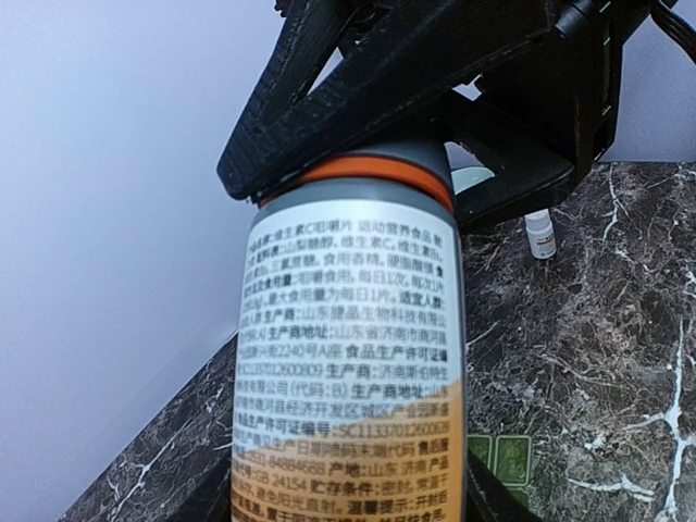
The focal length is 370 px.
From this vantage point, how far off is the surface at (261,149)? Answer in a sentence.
The distance from the camera to the surface at (261,149) is 7.7 cm.

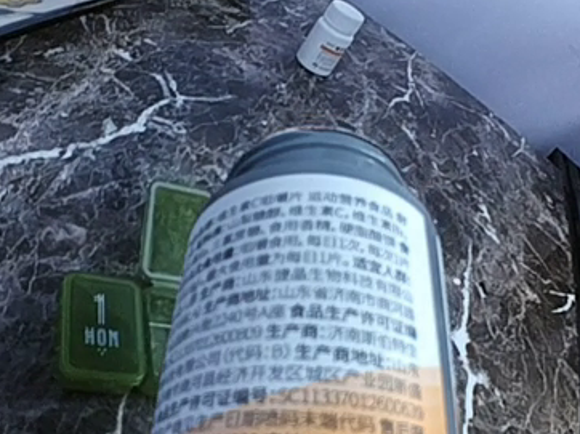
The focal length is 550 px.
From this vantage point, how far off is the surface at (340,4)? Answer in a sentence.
The distance from the camera to the surface at (340,4) is 41.3 cm.

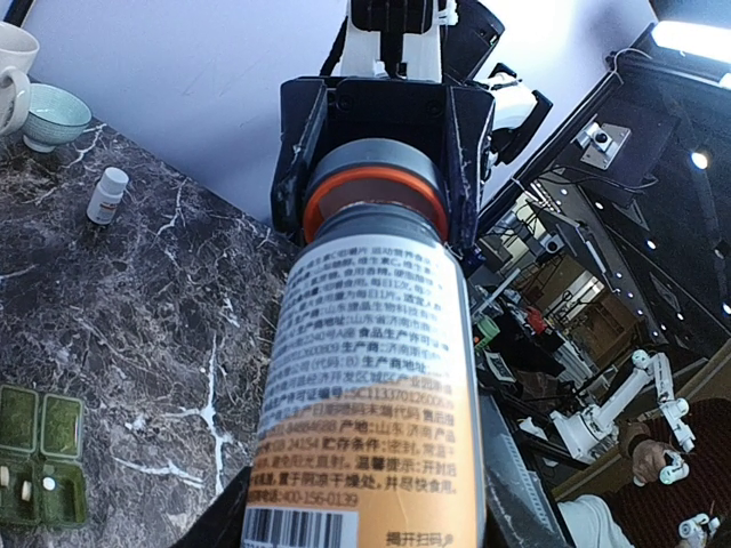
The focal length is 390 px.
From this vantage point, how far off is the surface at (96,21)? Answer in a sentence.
The distance from the camera to the surface at (96,21) is 48.1 cm.

